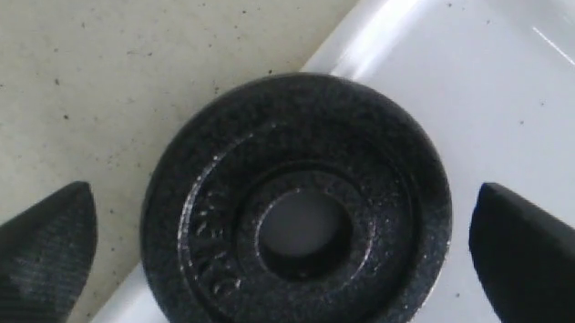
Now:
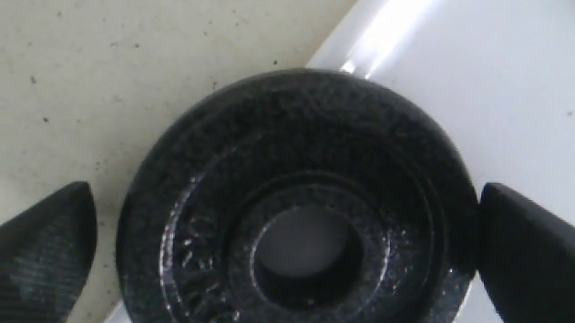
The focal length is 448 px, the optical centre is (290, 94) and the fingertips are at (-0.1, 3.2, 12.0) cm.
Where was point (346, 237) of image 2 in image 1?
[339, 221]
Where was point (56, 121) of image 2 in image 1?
[76, 118]
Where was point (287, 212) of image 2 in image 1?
[291, 193]
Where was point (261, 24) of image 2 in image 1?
[259, 38]
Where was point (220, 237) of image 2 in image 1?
[231, 211]
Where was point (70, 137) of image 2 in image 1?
[87, 133]
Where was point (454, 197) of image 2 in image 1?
[432, 192]
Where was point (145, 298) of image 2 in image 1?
[162, 259]
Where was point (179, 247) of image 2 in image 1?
[195, 216]
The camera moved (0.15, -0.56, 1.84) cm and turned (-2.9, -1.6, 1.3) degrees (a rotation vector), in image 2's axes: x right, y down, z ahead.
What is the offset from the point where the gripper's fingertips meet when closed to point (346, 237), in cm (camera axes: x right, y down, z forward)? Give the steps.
Same point in image 1: (339, 221)
Lens distortion: small
Corrected for the turn = (339, 221) rotated by (2.9, 1.6, -1.3) degrees = (354, 196)
Parallax in y = 196 − 237 = -41 px
Pixels from centre = 196 − 94 = 102 px
Depth = (focal length × move down − pixels from centre × move ahead) / parallax = (448 × (-0.56) − 102 × 1.84) / (-41) = (-250.88 − 187.68) / (-41) = -438.56 / (-41) = 10.7 cm
Right of the camera = (x − centre x) × depth / focal length = (346 − 290) × 10.7 / 448 = 1.3 cm
Down from the camera = (y − centre y) × depth / focal length = (237 − 94) × 10.7 / 448 = 3.4 cm
Offset = (right, down, depth) − fingertips = (1.3, 3.4, 10.7) − (-0.1, 3.2, 12.0) = (1.4, 0.2, -1.3) cm
Between the fingers? yes
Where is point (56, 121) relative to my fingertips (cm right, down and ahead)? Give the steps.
Same point in image 1: (76, 118)
Lens distortion: small
Corrected for the turn = (76, 118) rotated by (2.9, 1.6, -1.3) degrees = (92, 100)
Parallax in x = 92 − 56 = 36 px
Pixels from centre = 92 − 290 = -198 px
Depth = (focal length × move right − pixels from centre × move ahead) / parallax = (448 × 0.15 − (-198) × 1.84) / 36 = (67.2 − (-364.32)) / 36 = 431.52 / 36 = 12.0 cm
Right of the camera = (x − centre x) × depth / focal length = (56 − 290) × 12.0 / 448 = -6.3 cm
Down from the camera = (y − centre y) × depth / focal length = (121 − 94) × 12.0 / 448 = 0.7 cm
Offset = (right, down, depth) − fingertips = (-6.3, 0.7, 12.0) − (-0.1, 3.2, 12.0) = (-6.2, -2.5, 0.0) cm
Between the fingers? no
